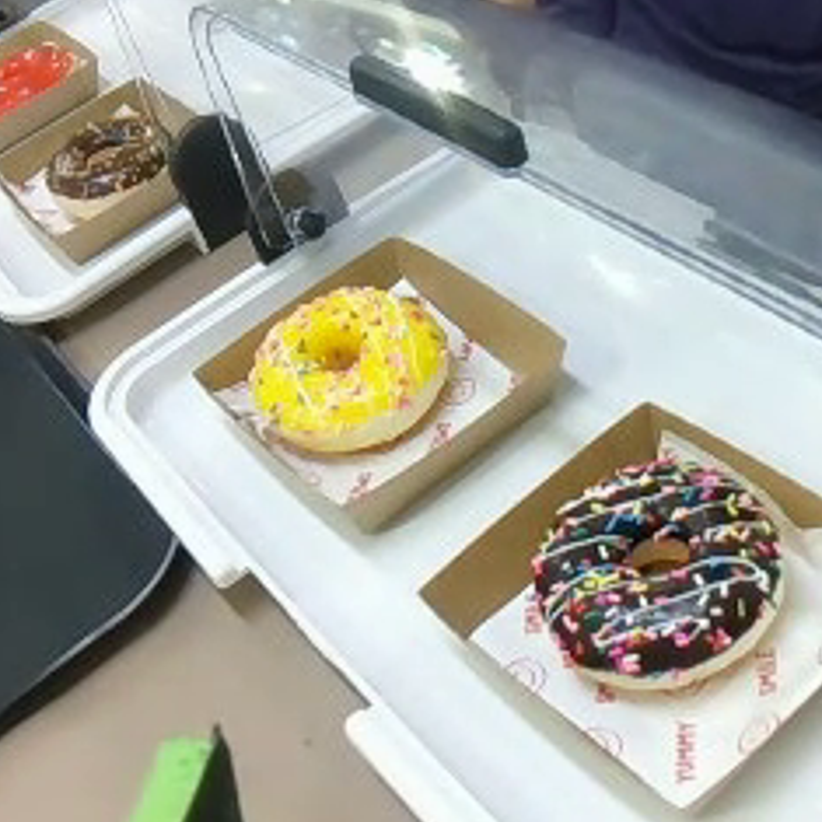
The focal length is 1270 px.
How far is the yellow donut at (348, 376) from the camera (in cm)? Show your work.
Physical size ≈ 8.9 cm
Edges: (253, 370), (445, 370)
Apparent size = 445 - 253 = 192 px
Distance from the camera = focal length × physical size / apparent size = 1270 × 8.9 / 192 = 58.9 cm
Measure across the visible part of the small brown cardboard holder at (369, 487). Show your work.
Physical size ≈ 12.9 cm
Edges: (274, 463), (489, 291)
Apparent size = √((489 - 274)² + (463 - 291)²) = 275 px
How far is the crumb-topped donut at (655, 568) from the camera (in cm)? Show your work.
Physical size ≈ 9.1 cm
Edges: (550, 630), (772, 519)
Apparent size = √((772 - 550)² + (630 - 519)²) = 248 px
Distance from the camera = focal length × physical size / apparent size = 1270 × 9.1 / 248 = 46.6 cm
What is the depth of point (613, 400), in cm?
56.5
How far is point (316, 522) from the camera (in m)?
0.570
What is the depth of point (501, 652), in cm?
46.9
